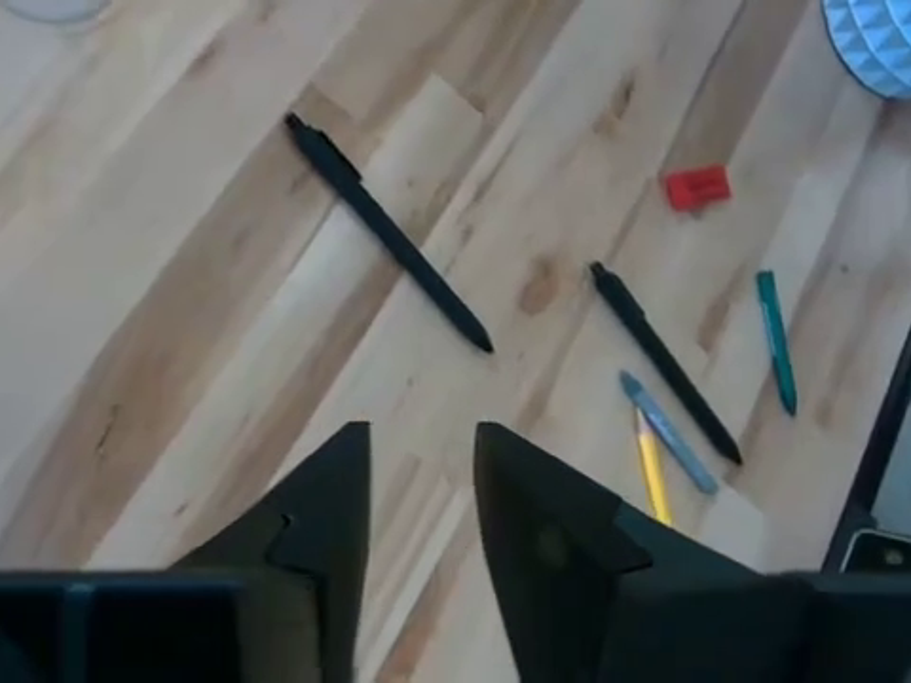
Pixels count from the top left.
tool tip to the blue pencil: 28.2cm
finger alignment to the black pen seen at (x=331, y=164): left: 3.2cm; up: 3.8cm
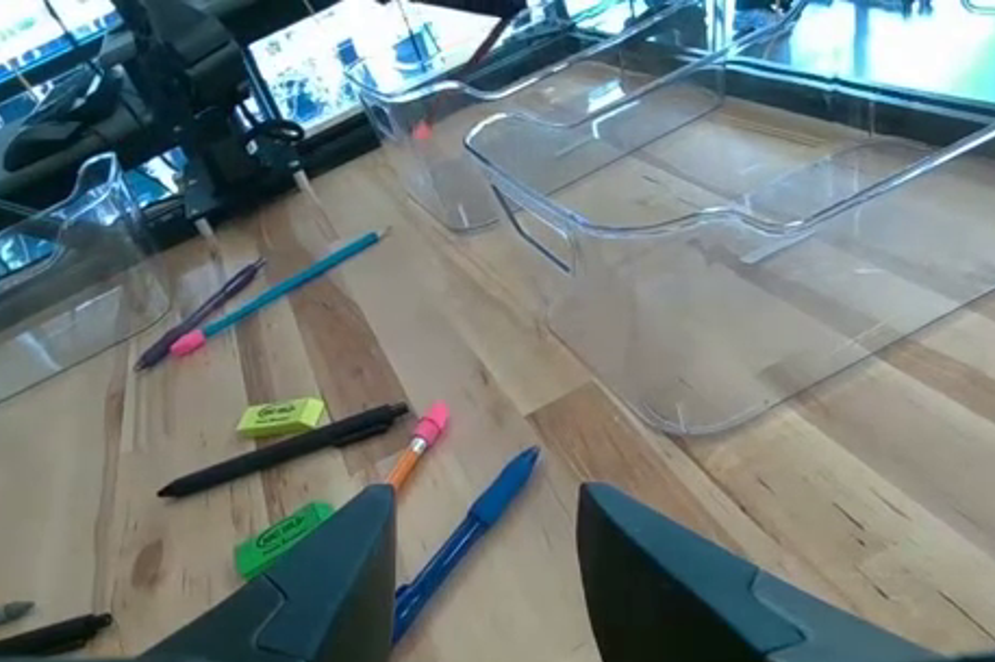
tool tip to the orange pencil: 23.7cm
finger alignment to the blue pen seen at (x=418, y=593): left: 1.5cm; down: 11.3cm
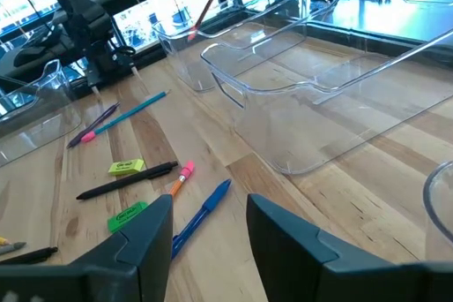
tool tip to the black pen seen at (x=164, y=169): 25.8cm
finger alignment to the blue pen seen at (x=181, y=238): left: 1.5cm; down: 11.3cm
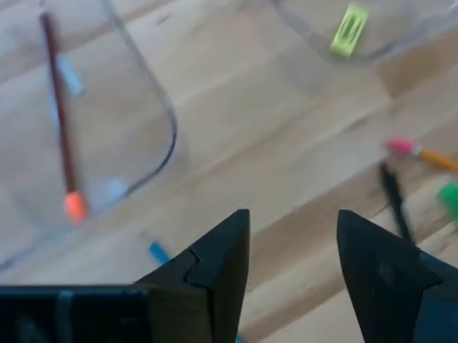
tool tip to the small yellow eraser seen at (x=355, y=17): 27.1cm
